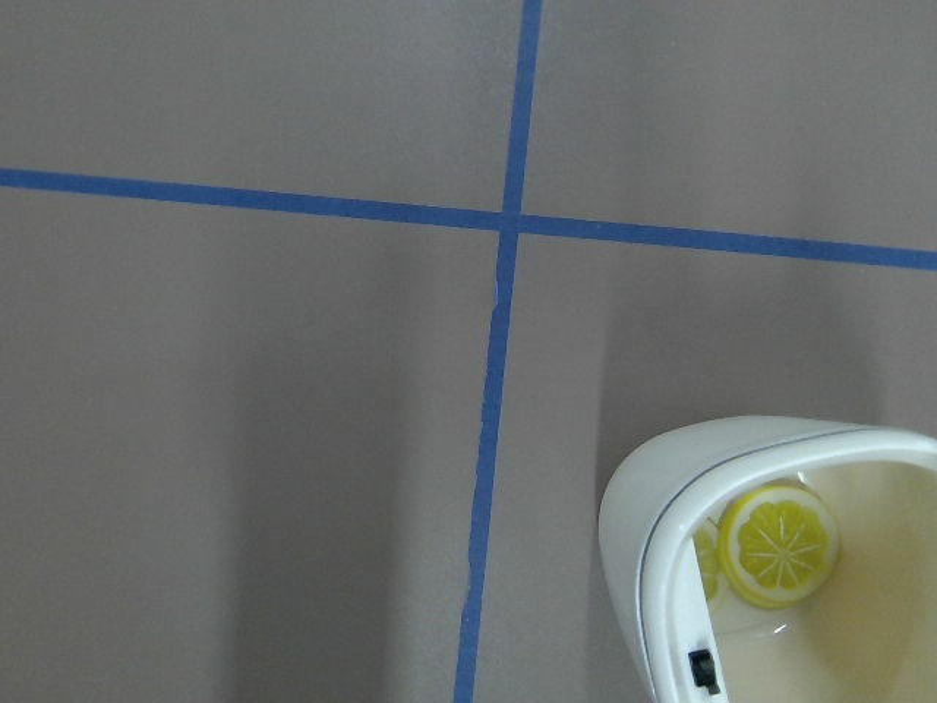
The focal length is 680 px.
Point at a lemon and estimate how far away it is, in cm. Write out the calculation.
Location: (779, 538)
Edges: (724, 572), (832, 518)
Apparent size = √((832 − 724)² + (572 − 518)²) = 121 px
Physical size ≈ 6.2 cm
Depth = focal length × physical size ÷ apparent size = 680 × 6.2 ÷ 121 = 34.8 cm
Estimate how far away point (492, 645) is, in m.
0.36
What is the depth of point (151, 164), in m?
0.37
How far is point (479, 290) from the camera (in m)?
0.36
